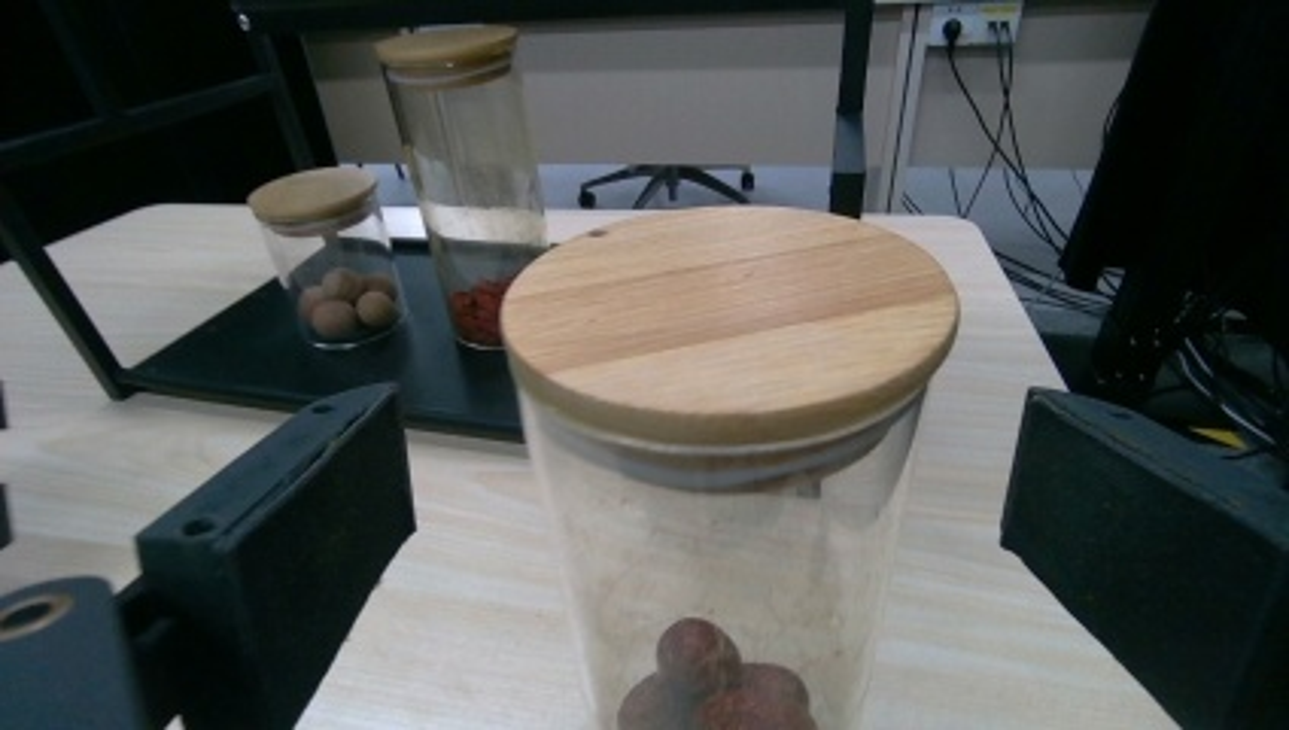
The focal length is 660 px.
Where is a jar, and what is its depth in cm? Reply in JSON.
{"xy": [454, 86], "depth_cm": 30.0}
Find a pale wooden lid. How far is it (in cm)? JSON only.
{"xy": [740, 326], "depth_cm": 9.5}
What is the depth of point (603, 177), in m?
2.447
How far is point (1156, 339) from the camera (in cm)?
125.3
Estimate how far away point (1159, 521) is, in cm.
6.9
